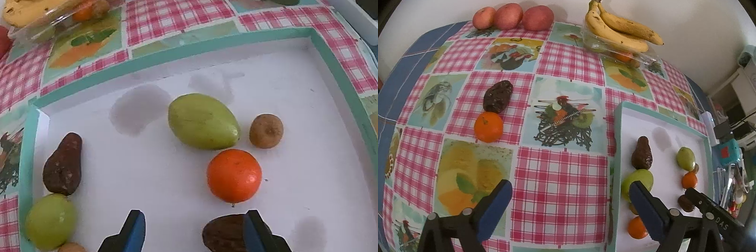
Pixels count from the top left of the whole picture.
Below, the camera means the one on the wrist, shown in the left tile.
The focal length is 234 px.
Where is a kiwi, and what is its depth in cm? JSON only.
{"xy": [265, 130], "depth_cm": 15.6}
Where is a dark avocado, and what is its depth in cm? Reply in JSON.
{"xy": [224, 241], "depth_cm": 13.6}
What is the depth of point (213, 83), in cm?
19.9
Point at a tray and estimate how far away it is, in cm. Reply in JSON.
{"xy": [178, 56], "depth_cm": 19.3}
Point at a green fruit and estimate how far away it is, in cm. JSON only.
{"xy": [51, 220], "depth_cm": 14.7}
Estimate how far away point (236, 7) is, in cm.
22.5
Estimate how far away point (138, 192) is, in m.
0.177
